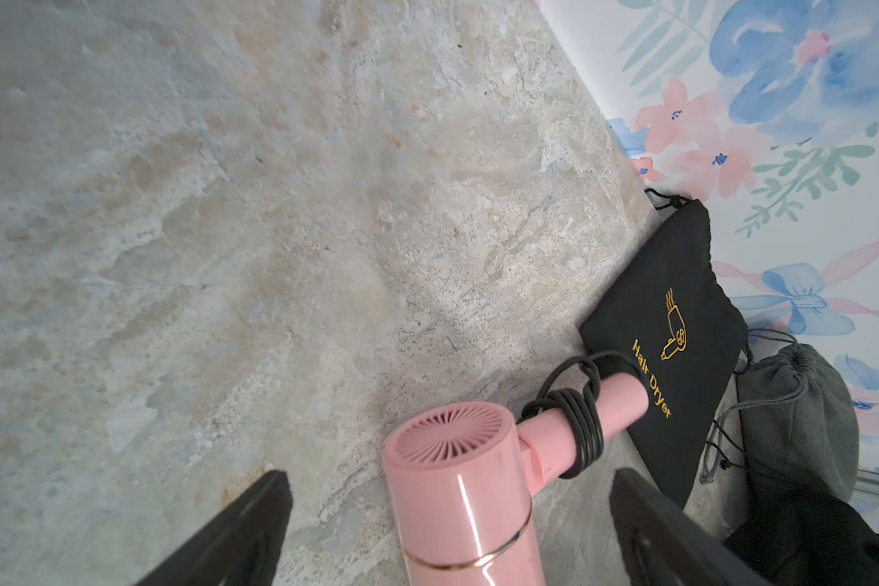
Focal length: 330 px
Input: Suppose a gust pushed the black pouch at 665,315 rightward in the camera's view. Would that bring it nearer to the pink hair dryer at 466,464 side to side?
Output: no
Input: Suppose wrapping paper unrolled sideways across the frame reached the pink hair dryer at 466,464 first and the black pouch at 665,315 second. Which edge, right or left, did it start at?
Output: left
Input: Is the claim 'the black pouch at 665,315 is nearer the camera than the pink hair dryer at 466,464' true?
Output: no
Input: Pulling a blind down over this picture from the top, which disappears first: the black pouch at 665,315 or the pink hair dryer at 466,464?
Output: the black pouch
